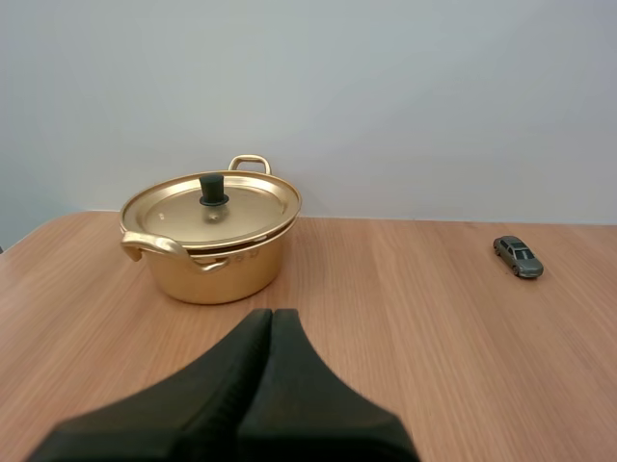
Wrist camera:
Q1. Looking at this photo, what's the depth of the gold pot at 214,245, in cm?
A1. Close to 29.4 centimetres.

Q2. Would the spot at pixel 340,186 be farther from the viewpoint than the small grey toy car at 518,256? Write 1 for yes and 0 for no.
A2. 1

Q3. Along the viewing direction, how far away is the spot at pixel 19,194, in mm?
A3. The depth is 501 millimetres.

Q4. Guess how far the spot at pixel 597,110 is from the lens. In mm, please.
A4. Its depth is about 428 millimetres.

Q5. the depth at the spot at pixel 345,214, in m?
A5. Estimated at 0.505 metres.

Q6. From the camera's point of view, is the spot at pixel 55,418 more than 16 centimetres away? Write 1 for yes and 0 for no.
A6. 1

